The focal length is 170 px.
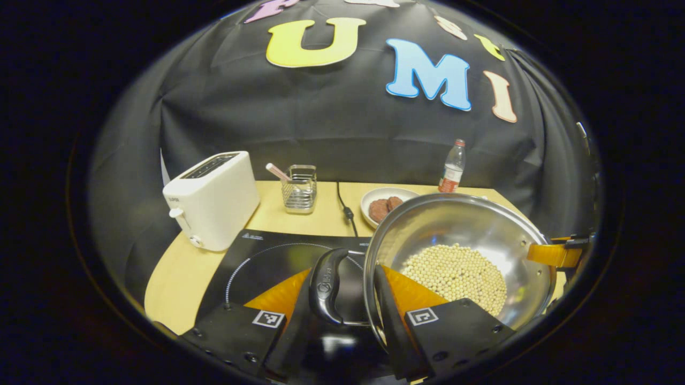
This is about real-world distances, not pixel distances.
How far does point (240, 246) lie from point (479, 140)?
87.8 cm

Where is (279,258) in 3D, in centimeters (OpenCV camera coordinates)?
(-10.4, 11.6, 25.0)

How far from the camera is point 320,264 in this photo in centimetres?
13.2

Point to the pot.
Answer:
(460, 251)

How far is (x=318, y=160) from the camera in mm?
572

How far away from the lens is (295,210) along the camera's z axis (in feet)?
1.458

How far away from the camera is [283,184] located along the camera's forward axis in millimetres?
413

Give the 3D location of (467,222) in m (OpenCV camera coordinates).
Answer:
(0.198, 0.047, 0.215)

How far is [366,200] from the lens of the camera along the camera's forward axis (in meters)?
0.481

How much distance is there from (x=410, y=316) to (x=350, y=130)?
55.4 centimetres

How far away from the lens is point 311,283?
0.113 metres

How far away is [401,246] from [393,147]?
0.450 meters

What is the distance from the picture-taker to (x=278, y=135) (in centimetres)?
50.6

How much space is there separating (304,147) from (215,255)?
0.453 metres

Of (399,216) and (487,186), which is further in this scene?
(487,186)

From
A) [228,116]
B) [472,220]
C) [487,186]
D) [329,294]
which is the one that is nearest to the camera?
[329,294]

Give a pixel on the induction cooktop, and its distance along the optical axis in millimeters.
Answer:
[268,256], 251 millimeters

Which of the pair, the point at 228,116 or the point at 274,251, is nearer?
the point at 274,251

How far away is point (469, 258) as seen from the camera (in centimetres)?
19.3
